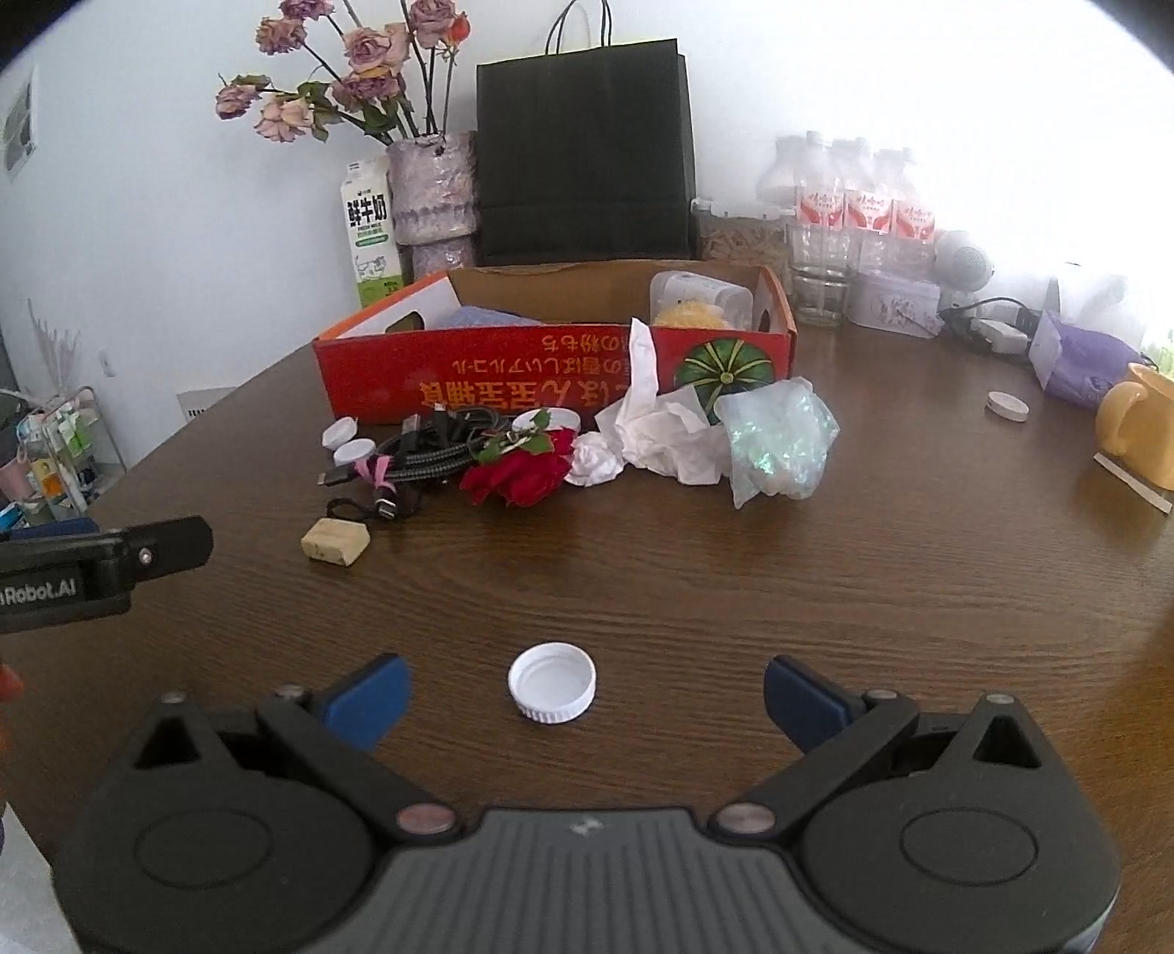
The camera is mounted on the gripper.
Operator: Is the 2 centimeters opening of the gripper wide enough for the white bottle cap @ 552,681? Return a boolean.
Robot: false
Operator: Where the white bottle cap @ 552,681 is the reference, is the yellow eraser @ 336,541 right or left of it in the photo?
Robot: left
Operator: Would the loose cap @ 1007,406 need to be nudged right or left to be horizontally centred in the image?
Robot: left
Operator: In the image, is the yellow eraser @ 336,541 down or up with respect to the red cardboard box @ 558,375?
Robot: down
Operator: In the photo, does the red cardboard box @ 558,375 lie right or left of the loose cap @ 1007,406?
Robot: left
Operator: If the red cardboard box @ 558,375 is your reference, is the white bottle cap @ 552,681 up or down in this image?
Robot: down
Operator: Within the camera frame, is the loose cap @ 1007,406 situated up or down from the white bottle cap @ 552,681?
Robot: up
Operator: Hey, can you tell me whether the loose cap @ 1007,406 is closer to the camera or farther from it than the white bottle cap @ 552,681?
Robot: farther
